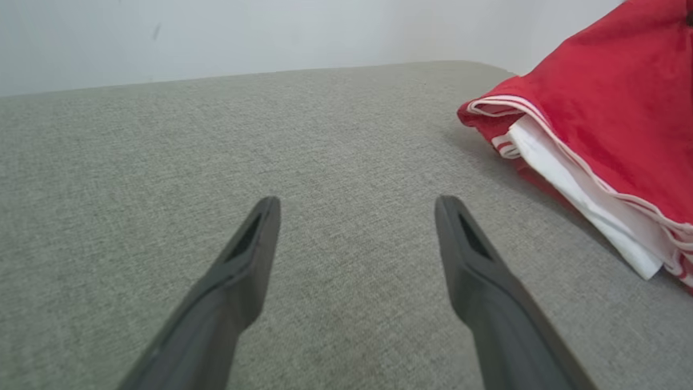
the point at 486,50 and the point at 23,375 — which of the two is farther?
the point at 486,50

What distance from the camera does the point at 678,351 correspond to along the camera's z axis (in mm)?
171

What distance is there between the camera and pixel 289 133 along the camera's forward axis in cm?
25.5

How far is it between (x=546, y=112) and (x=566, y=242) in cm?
8.7

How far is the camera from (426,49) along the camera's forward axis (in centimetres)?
70.2

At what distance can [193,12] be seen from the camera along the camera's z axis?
44.4 centimetres

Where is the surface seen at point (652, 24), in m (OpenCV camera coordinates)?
(0.211, -0.117, 0.254)

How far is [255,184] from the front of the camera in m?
0.20

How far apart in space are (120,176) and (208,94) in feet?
0.41

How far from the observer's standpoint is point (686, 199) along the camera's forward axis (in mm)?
219

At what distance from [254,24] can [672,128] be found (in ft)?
1.48

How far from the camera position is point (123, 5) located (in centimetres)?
39.8

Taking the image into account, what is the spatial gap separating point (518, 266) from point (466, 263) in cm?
12.5

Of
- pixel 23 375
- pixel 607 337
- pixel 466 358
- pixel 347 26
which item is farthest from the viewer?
pixel 347 26

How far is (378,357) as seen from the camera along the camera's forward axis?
13.5cm

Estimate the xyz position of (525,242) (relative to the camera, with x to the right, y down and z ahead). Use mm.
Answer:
(94, 25, 208)

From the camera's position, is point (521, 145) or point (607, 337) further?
point (521, 145)

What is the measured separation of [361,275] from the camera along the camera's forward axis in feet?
0.53

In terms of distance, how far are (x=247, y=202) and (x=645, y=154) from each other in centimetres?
23.7

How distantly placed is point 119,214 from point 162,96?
0.14 meters

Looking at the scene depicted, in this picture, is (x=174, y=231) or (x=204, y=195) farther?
(x=204, y=195)

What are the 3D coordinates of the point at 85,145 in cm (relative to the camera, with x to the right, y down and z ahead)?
(-13.8, -2.6, 20.3)

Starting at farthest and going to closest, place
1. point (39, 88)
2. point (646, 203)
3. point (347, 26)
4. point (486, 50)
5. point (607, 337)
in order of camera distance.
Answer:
1. point (486, 50)
2. point (347, 26)
3. point (39, 88)
4. point (646, 203)
5. point (607, 337)
